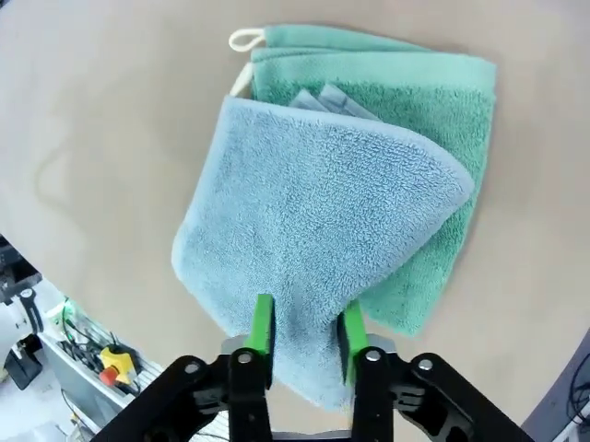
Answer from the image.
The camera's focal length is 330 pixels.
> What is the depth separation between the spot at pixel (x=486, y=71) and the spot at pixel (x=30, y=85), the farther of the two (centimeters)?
24.8
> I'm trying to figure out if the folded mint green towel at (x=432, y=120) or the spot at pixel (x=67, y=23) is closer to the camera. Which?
folded mint green towel at (x=432, y=120)
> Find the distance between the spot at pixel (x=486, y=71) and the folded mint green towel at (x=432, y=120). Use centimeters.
4.6
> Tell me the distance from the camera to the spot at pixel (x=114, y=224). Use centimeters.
37.4
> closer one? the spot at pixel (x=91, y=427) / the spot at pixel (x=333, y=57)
spot at pixel (x=333, y=57)
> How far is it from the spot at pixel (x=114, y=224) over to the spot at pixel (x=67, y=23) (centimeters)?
30.6
